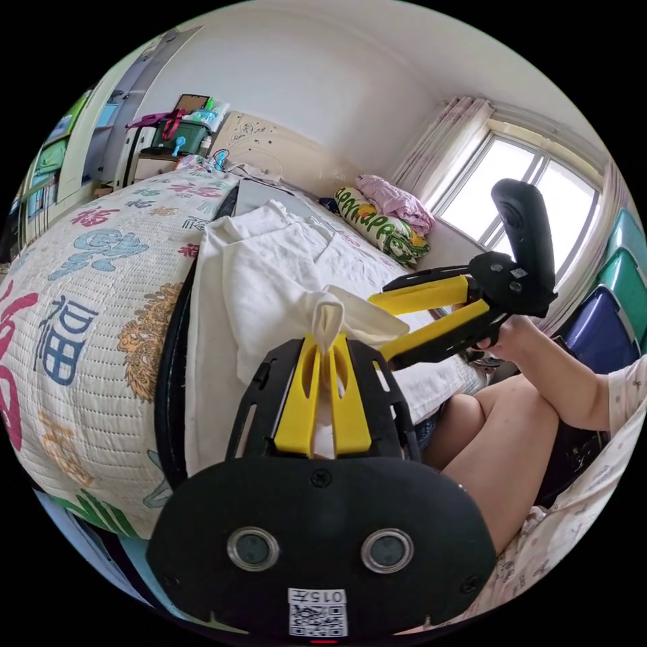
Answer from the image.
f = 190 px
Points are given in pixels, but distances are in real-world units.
What is the Euclidean distance between the point at (385, 408) and the point at (315, 221)? Tell me briefly. Just about 82.2 cm.
Does the point at (315, 221) lie farther from the camera than the point at (472, 247)? No.
How far away from the viewer does the point at (385, 408) sit? Tell me briefly. Maybe 7.2 cm.
How far apart, point to point, are the point at (348, 210) and the point at (192, 447)? Answer in a sentence. That's roughly 213.6 cm.
Which is closer to the camera if you compare the point at (182, 329) and the point at (348, 210)? Tell me briefly. Going with the point at (182, 329).
Estimate the camera's range to the point at (192, 447). Tell me briefly. 10.6 cm or so.
So how far is the point at (472, 247) from the point at (199, 395)? Tell me briefly. Around 204.2 cm, point to point.
I'd like the distance from the camera to the point at (199, 395). Answer in a sentence. That's 13.3 cm.
